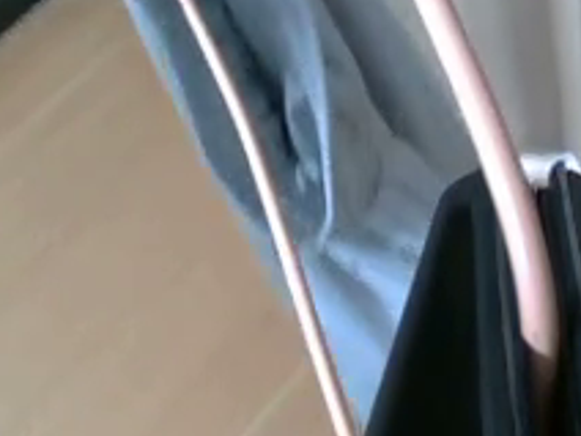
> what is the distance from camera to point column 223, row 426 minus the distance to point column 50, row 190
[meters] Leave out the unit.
-0.38
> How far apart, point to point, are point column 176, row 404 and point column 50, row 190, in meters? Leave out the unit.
0.51
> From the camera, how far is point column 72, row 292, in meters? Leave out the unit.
1.48
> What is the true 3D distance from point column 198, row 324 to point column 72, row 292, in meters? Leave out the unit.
0.24
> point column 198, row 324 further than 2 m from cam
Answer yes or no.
no
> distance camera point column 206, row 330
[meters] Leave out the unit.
1.34
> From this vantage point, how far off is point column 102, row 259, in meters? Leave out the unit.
1.49
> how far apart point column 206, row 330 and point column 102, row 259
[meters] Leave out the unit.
0.25
